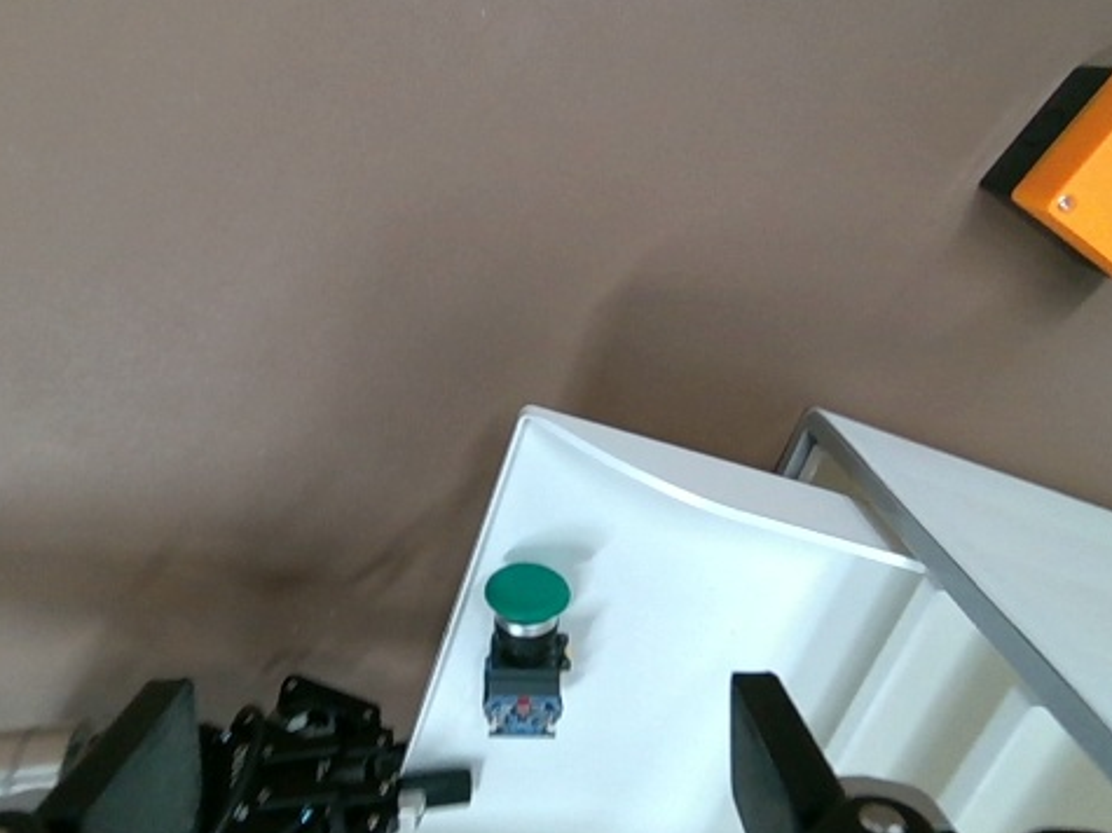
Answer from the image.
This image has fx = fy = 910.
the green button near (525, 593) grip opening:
3.7 cm
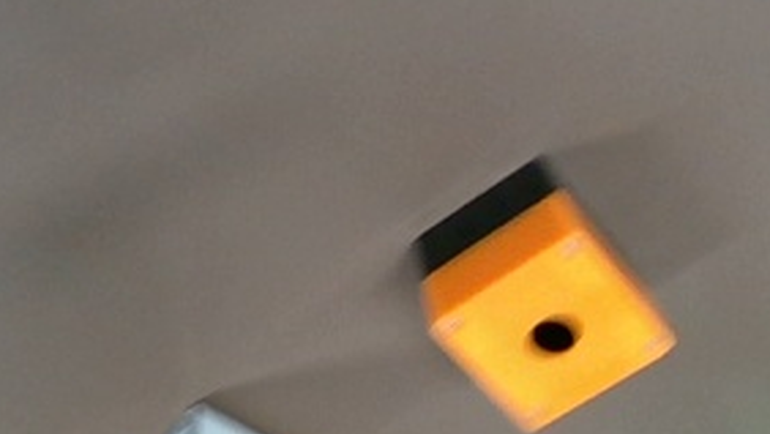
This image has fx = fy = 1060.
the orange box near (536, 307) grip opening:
7.8 cm
